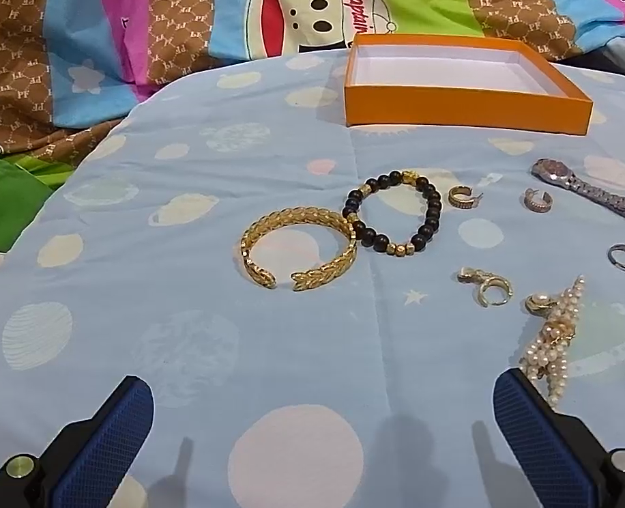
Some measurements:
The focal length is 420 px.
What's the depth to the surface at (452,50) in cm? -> 44.4
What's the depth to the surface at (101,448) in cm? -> 7.9
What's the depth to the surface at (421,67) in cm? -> 42.7
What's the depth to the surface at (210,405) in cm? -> 15.4
